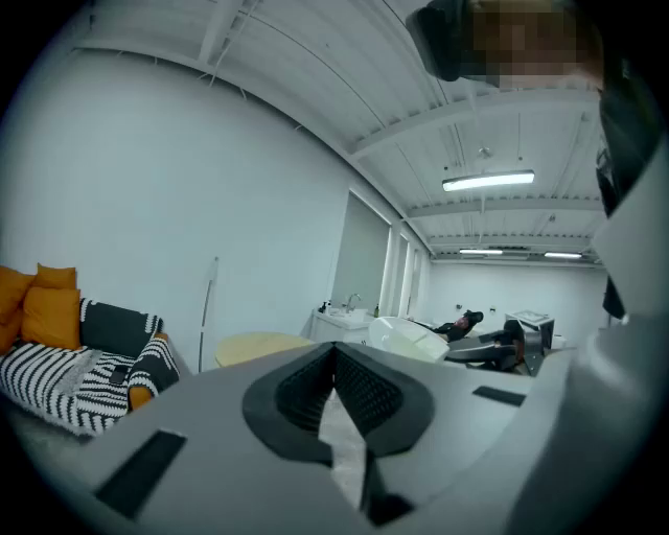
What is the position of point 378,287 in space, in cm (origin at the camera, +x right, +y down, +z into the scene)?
(81.2, 38.8, 285.5)

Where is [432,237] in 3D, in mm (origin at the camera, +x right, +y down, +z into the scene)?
(2805, -850, 4112)

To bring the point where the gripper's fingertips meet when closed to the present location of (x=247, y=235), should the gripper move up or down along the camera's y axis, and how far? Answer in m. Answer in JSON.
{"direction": "up", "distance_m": 0.302}

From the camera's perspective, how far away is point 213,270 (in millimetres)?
971

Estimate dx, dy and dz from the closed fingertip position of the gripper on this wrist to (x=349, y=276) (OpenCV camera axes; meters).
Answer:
(0.196, 0.079, 2.093)

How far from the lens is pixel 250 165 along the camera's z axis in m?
1.098

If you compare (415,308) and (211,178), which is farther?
(415,308)

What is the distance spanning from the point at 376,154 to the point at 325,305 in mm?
2031

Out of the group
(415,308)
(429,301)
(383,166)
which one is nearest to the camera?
(383,166)

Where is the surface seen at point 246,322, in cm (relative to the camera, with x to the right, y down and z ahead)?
(-72.0, 45.0, 114.4)

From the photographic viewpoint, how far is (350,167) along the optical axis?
201.1cm

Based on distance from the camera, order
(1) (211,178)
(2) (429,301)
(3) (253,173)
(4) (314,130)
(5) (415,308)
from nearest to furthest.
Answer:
(1) (211,178) < (3) (253,173) < (4) (314,130) < (5) (415,308) < (2) (429,301)

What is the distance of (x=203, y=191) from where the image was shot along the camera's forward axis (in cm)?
87.7

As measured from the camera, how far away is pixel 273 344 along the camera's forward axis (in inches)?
31.08

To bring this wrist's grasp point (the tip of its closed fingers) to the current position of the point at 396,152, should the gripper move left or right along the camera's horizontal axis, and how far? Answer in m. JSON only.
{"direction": "right", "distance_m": 0.787}

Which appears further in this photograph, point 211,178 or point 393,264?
point 393,264

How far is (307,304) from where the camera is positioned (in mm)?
1582

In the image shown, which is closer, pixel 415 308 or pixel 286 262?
pixel 286 262

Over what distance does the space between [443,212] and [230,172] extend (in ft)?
10.681

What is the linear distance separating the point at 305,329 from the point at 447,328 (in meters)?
1.766

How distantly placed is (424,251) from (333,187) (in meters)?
4.019

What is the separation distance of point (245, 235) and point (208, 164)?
2.070 ft

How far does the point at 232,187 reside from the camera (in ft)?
3.361

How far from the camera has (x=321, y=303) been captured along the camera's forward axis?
171.3 cm

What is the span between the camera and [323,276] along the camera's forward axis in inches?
67.83

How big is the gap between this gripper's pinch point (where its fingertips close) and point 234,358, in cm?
69.0

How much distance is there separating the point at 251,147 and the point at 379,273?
2641mm
